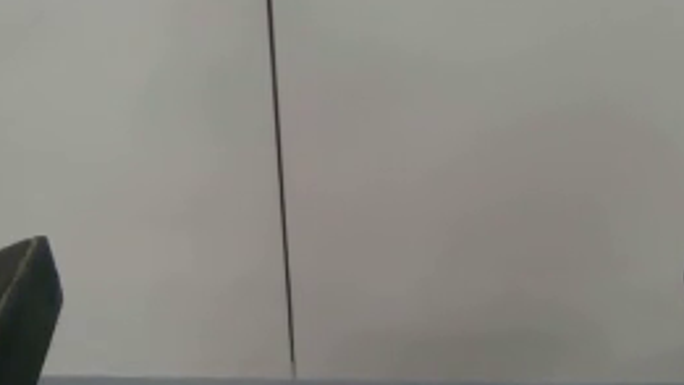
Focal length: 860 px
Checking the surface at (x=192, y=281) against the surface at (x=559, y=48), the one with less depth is the surface at (x=559, y=48).
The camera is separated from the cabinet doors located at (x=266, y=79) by fifty-two centimetres.
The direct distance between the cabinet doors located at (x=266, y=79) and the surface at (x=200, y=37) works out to five centimetres.
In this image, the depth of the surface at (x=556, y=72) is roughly fifty-two centimetres.
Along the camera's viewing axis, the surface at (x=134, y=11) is forty-eight centimetres out.
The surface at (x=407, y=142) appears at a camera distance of fifty-five centimetres.
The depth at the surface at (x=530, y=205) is fifty-eight centimetres.
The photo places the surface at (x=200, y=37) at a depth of fifty centimetres.
